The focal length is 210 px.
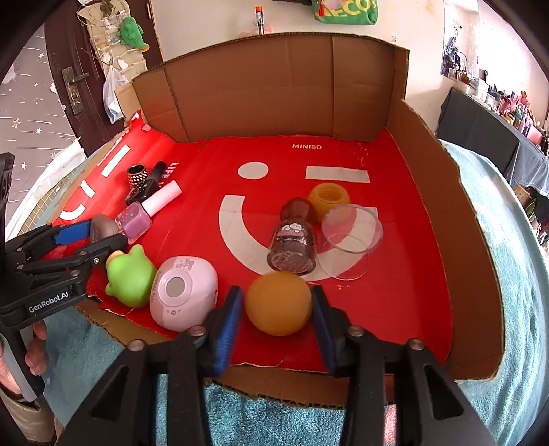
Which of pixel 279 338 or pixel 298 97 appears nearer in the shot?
pixel 279 338

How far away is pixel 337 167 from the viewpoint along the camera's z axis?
0.678 ft

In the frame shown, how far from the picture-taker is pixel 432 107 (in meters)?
0.856

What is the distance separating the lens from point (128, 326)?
105 mm

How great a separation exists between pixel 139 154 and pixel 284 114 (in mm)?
208

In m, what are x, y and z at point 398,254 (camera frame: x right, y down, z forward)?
(0.090, 0.011, 0.134)

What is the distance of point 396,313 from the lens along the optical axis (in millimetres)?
111

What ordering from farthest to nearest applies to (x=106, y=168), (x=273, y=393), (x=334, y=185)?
(x=106, y=168) → (x=334, y=185) → (x=273, y=393)

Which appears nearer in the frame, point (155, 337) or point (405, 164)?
point (155, 337)

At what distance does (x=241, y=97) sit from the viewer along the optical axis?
8.51 inches

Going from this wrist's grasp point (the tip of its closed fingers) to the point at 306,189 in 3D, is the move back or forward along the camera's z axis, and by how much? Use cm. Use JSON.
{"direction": "forward", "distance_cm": 6.2}

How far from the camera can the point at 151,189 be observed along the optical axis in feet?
0.641

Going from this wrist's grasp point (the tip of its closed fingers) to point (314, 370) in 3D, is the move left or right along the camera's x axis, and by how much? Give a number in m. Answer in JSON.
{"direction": "right", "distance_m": 0.021}

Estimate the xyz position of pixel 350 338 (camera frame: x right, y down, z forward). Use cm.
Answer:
(2.9, 3.9, 7.2)

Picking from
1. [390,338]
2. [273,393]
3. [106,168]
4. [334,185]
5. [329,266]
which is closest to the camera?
[273,393]

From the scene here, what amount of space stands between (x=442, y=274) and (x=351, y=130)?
0.200 metres

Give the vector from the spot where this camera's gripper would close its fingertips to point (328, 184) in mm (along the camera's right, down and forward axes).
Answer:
(42, -81, 36)

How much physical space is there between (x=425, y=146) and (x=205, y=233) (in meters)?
0.190

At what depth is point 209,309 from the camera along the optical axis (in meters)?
0.117

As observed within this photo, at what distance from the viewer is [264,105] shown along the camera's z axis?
0.726 feet

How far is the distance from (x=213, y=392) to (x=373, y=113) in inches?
11.97

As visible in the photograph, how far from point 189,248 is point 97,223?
9.9cm

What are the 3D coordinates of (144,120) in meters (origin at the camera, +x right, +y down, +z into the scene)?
(-0.206, -0.185, 0.246)

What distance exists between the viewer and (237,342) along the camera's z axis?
115mm

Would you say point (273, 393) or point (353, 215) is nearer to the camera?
point (273, 393)

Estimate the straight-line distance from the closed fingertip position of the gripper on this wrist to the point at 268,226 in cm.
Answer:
6.0

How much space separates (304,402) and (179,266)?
10.5 centimetres
